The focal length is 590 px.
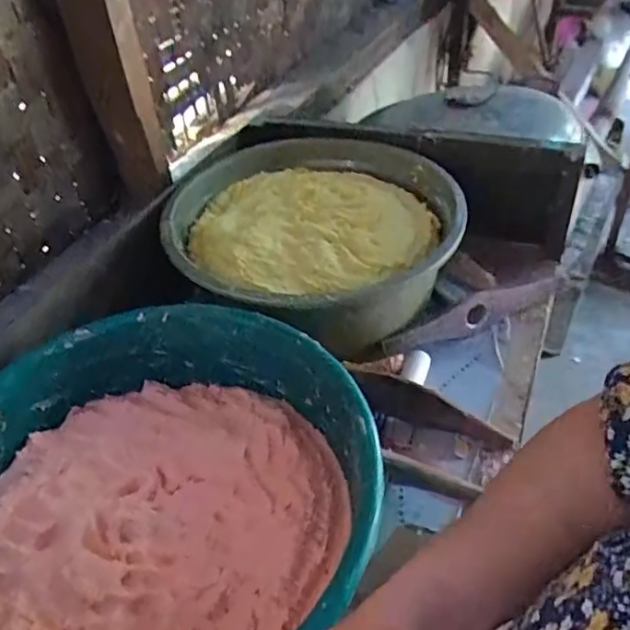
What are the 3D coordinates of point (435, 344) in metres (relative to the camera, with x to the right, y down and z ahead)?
(0.167, 0.042, 0.816)

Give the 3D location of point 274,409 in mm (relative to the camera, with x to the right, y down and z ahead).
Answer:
(-46, 106, 663)

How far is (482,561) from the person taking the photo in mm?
338

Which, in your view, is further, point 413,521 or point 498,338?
point 498,338

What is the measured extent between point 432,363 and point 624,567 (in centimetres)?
54.0

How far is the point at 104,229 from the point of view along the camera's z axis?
0.969m

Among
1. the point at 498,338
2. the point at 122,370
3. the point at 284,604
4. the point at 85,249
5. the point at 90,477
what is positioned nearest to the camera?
the point at 284,604

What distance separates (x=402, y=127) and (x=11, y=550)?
0.791 m

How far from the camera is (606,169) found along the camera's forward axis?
146.1 centimetres

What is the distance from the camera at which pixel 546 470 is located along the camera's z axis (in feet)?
1.203

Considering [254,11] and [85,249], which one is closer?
[85,249]

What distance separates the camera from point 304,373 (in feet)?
2.108

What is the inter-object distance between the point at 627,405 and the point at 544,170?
0.612m

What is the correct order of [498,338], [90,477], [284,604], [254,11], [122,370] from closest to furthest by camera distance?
[284,604], [90,477], [122,370], [498,338], [254,11]

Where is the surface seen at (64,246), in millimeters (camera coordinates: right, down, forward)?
(-392, -107, 919)

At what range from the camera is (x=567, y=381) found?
1.649 meters

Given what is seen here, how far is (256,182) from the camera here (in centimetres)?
92.6

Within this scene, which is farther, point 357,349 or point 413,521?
point 357,349

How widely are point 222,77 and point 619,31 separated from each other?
175.6 cm

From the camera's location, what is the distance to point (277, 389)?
692mm

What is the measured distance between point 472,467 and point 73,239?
683 millimetres

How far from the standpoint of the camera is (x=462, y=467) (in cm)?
68.7

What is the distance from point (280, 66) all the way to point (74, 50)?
759 millimetres
